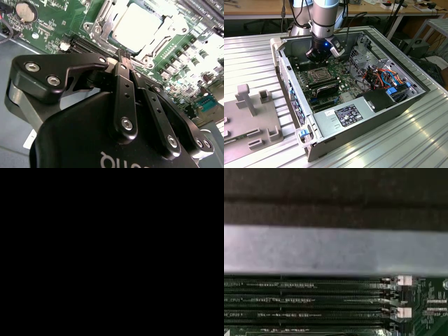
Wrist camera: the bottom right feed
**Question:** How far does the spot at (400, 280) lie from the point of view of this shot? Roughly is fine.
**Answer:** 7 inches.

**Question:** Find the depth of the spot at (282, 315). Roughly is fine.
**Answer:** 7 inches.

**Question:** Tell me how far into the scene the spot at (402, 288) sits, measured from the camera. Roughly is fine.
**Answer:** 7 inches.

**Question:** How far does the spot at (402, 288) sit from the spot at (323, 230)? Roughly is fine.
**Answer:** 6 inches.

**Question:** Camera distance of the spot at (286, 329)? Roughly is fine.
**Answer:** 7 inches.

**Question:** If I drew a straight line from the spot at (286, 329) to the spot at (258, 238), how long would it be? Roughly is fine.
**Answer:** 6 inches.

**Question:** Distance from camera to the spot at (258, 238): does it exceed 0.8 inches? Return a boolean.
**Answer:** True

